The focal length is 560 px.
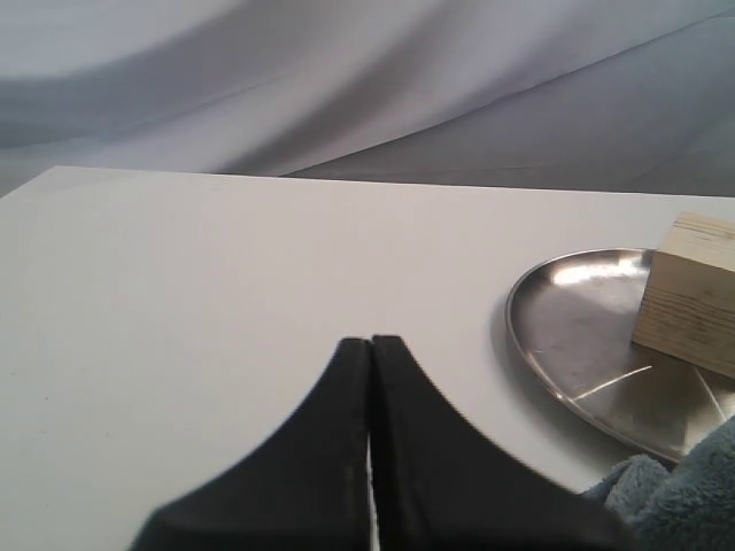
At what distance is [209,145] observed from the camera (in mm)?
1198

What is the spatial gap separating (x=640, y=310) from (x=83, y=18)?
108.1 cm

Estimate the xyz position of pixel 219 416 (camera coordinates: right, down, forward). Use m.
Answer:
(-0.095, 0.108, 0.369)

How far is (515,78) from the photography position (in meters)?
1.08

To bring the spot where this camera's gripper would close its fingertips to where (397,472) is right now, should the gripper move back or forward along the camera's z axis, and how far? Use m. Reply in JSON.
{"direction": "back", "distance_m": 0.052}

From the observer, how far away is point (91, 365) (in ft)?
1.36

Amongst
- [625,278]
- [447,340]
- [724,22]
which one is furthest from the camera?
[724,22]

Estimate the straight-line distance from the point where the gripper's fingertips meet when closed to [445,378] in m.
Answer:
0.28

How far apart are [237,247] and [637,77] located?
0.86 metres

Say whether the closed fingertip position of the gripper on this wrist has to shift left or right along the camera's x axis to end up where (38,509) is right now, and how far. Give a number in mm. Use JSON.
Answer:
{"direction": "left", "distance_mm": 180}

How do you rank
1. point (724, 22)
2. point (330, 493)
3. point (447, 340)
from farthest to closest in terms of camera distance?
1. point (724, 22)
2. point (447, 340)
3. point (330, 493)

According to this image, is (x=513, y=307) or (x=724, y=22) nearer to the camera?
(x=513, y=307)

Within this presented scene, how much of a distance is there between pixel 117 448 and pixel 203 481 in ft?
0.21

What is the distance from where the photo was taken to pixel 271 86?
1125mm

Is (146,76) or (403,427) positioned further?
(146,76)

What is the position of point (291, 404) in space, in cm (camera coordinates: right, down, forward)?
(-4.9, 10.3, 37.7)

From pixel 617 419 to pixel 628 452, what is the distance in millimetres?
26

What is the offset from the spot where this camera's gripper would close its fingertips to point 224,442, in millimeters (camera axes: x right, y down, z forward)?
(-88, 87, 230)

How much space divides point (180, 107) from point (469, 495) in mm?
1194

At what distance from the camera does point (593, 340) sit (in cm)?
42.6

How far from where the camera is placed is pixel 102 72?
110.3 centimetres

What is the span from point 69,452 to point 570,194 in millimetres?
574

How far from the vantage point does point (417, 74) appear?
1089 mm

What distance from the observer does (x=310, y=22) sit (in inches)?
41.18

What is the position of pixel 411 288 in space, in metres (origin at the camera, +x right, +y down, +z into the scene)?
(0.041, 0.034, 0.498)

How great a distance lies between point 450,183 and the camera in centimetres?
121.5

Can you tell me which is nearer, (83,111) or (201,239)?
(201,239)
